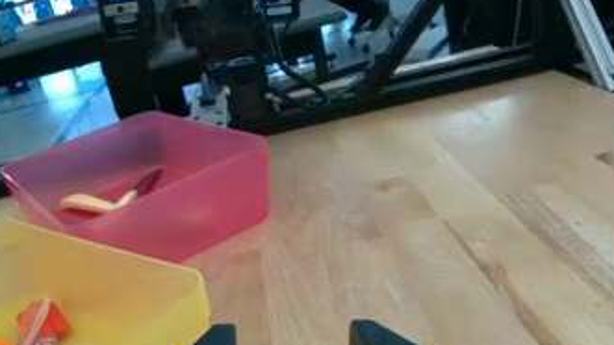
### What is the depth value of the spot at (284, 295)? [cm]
Relative to the camera, the spot at (284, 295) sits at a depth of 40.2 centimeters.

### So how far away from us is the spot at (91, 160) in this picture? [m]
The z-distance from the camera to the spot at (91, 160) is 0.704 meters.

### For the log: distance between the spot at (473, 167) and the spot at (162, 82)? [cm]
Taking depth into account, the spot at (473, 167) and the spot at (162, 82) are 82.4 centimeters apart.

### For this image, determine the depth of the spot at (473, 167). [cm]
The spot at (473, 167) is at a depth of 54.2 centimeters.

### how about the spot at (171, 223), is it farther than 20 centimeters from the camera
yes

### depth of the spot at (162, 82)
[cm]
From where the picture was taken, the spot at (162, 82) is about 121.7 centimeters away.

